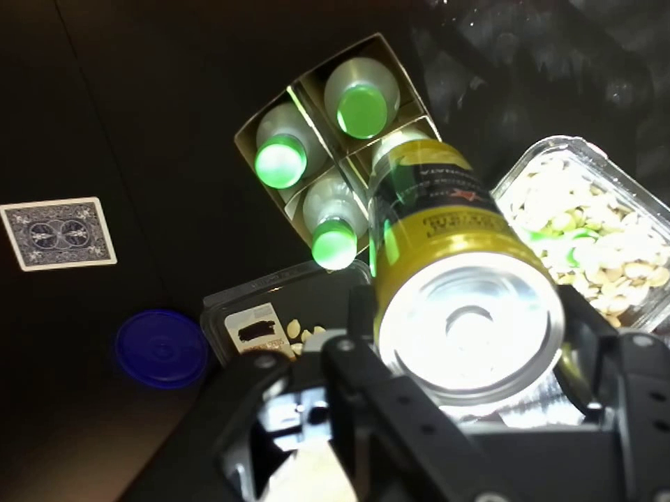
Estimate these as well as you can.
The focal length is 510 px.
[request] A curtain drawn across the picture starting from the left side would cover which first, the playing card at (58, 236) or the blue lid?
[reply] the playing card
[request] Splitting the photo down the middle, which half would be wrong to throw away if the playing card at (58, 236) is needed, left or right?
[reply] left
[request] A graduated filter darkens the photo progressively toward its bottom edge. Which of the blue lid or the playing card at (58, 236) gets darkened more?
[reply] the blue lid
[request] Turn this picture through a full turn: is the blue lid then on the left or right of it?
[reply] left
